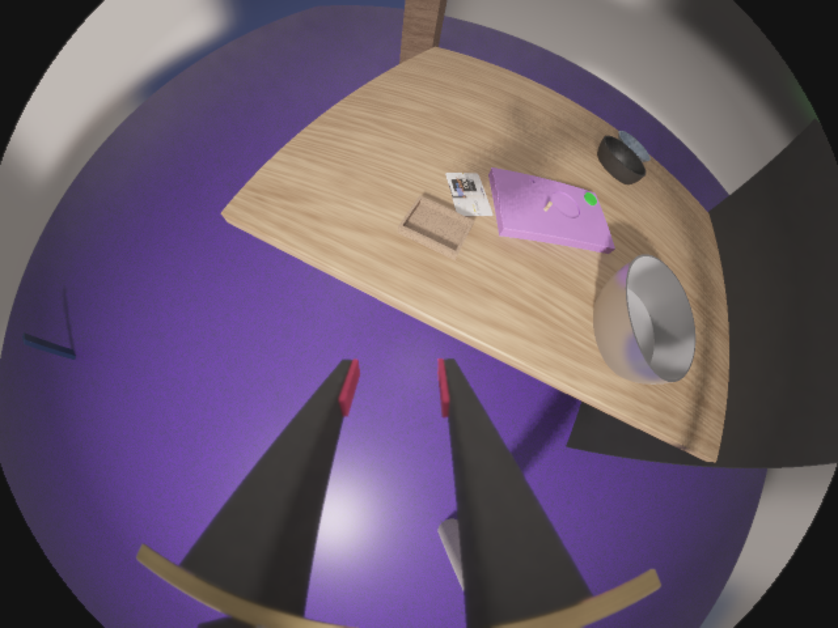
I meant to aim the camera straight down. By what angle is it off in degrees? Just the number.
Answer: 18
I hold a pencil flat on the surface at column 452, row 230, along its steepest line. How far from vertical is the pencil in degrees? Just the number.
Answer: 90
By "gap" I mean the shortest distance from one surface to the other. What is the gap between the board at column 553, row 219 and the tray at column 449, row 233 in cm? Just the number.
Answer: 4
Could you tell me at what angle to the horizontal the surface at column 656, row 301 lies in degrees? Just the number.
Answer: 77
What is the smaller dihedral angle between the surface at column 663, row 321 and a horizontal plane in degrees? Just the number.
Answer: 76
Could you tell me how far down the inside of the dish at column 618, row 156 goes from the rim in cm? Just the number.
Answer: 4
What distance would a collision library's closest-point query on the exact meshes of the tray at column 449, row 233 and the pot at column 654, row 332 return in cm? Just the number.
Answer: 20
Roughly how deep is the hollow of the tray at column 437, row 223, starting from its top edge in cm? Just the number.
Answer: 1
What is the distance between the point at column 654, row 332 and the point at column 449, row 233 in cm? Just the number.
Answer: 38
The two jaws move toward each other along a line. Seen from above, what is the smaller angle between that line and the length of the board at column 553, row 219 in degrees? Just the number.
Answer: 1
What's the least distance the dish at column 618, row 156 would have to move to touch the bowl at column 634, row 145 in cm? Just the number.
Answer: 4
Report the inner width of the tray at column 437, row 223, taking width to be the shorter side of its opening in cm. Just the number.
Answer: 5
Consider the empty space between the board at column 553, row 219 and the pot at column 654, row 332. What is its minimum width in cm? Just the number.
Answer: 5
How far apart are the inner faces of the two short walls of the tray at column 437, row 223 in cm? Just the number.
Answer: 7
